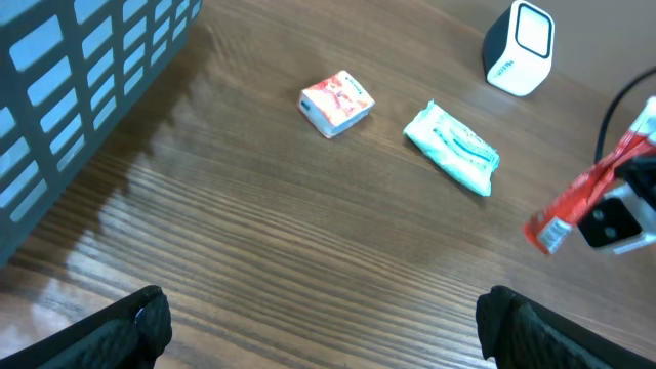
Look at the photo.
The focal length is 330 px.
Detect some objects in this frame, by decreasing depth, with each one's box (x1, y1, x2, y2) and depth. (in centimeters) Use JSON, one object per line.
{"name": "white and black cube", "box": [483, 0, 555, 96], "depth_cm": 50.1}
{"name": "light blue packet", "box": [404, 100, 500, 197], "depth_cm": 38.6}
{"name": "gray plastic basket", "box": [0, 0, 202, 265], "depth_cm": 16.5}

